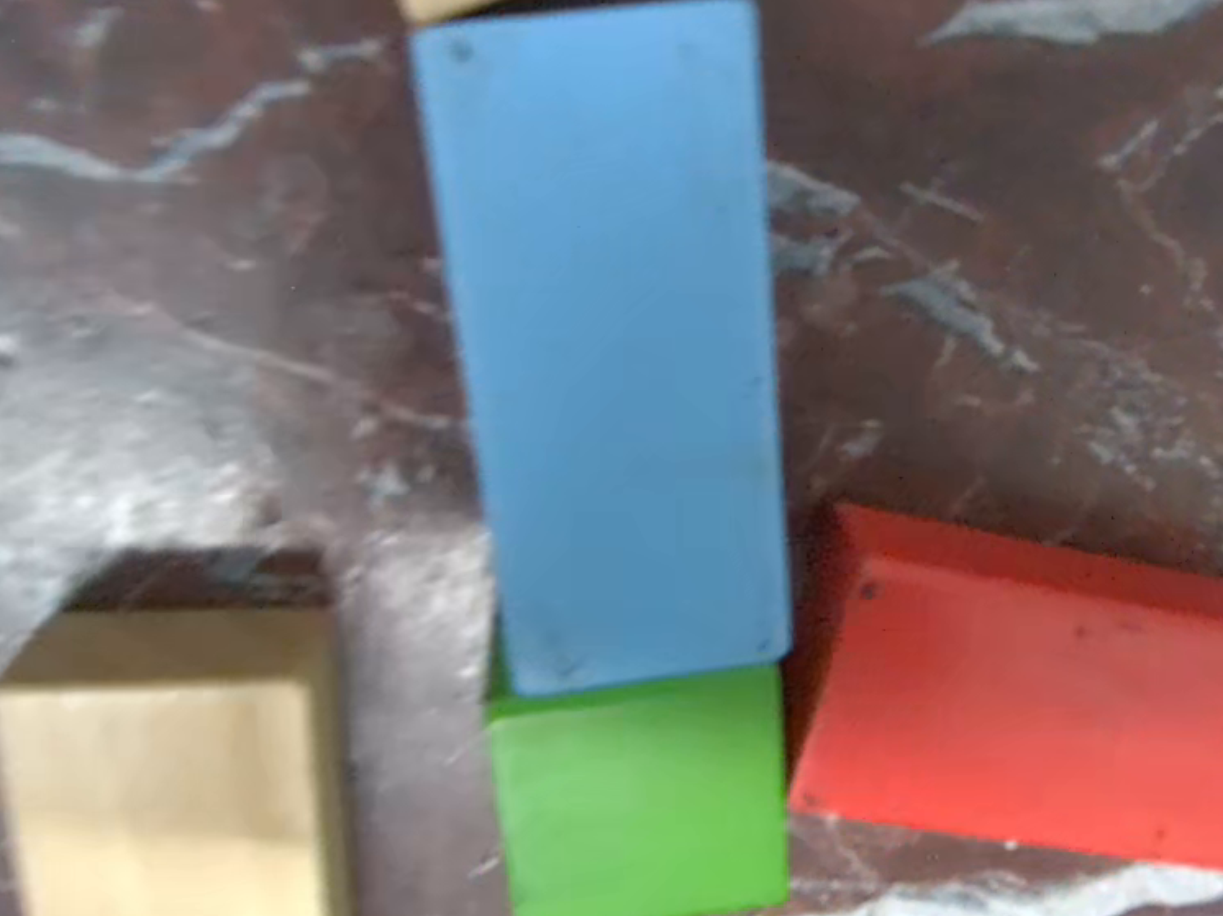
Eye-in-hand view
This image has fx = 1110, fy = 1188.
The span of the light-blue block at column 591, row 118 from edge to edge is 1 inch.
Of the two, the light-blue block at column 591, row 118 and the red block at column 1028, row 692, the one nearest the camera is the light-blue block.
